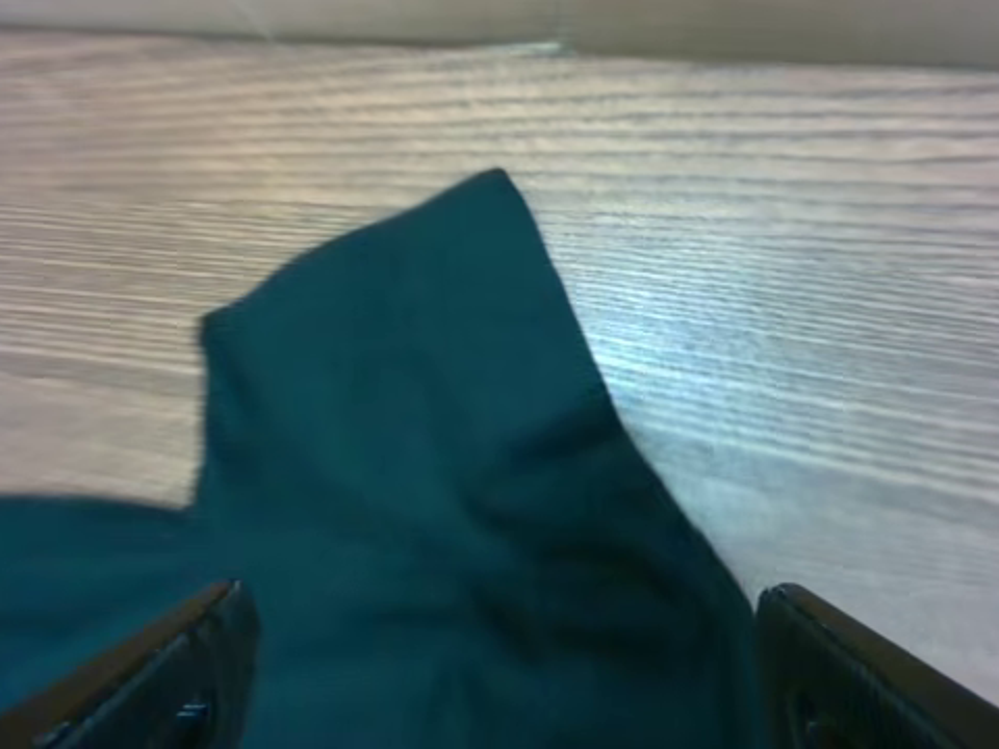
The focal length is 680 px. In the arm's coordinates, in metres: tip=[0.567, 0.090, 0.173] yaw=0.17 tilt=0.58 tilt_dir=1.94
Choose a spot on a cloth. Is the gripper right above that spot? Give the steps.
Cloth: at (502, 604)
Going straight down, the gripper lands at: (561, 523)
Gap right in the image ≈ -0.023 m
Gap up in the image ≈ -0.031 m
Image right, in the arm's axes = (cos(yaw), sin(yaw)) = (cos(0.17), sin(0.17)) = (0.986, 0.169)
Image up, in the arm's axes = (-sin(yaw), cos(yaw)) = (-0.169, 0.986)
Move = gap right × image right + gap up × image up = -0.023 × (0.986, 0.169) + (-0.031) × (-0.169, 0.986) = (-0.017, -0.034) m
New position = tip + move = (0.567, 0.090) + (-0.017, -0.034) = (0.550, 0.056) m
Length of the move = √((-0.017)² + (-0.034)²) = 0.038 m
Lined up (within 0.02 m)? 0.038 ≥ 0.02, so no
